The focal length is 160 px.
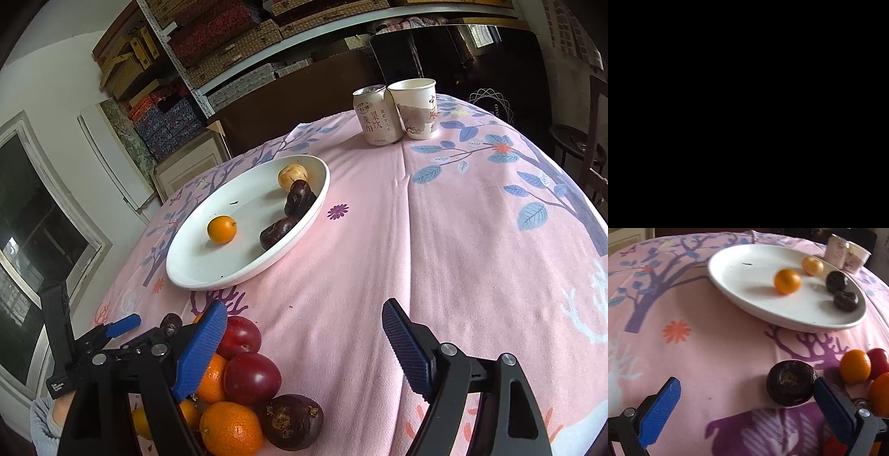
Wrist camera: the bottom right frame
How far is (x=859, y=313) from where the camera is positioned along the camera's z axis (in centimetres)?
18.2

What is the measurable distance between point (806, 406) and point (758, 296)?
152mm

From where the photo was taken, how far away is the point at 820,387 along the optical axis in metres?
0.099

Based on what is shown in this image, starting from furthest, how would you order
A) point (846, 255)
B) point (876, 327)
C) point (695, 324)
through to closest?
point (846, 255)
point (876, 327)
point (695, 324)

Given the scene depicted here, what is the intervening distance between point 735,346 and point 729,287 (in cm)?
9.6

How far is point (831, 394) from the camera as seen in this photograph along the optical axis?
87 mm

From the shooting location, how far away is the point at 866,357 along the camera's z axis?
13.0cm

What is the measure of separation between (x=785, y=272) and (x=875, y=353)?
0.156 meters

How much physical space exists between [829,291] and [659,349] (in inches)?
10.84

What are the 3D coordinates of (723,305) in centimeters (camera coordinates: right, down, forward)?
(-3.1, -4.5, 19.8)

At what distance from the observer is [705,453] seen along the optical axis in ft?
0.315

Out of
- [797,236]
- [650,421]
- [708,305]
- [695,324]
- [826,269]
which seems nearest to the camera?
[650,421]

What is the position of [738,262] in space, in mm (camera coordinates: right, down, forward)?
(-18, -145, 269)

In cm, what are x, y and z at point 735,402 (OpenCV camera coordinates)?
(-1.0, 5.0, 12.6)

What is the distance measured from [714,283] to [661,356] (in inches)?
3.87

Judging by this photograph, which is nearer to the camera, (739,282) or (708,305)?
(708,305)

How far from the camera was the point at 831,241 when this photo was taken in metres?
0.322

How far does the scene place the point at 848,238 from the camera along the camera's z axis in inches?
39.63

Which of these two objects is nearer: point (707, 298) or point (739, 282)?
point (707, 298)

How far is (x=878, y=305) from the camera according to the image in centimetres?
26.8

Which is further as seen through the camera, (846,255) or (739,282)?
(846,255)

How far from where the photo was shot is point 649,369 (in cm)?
13.0

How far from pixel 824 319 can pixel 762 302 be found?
0.289 feet
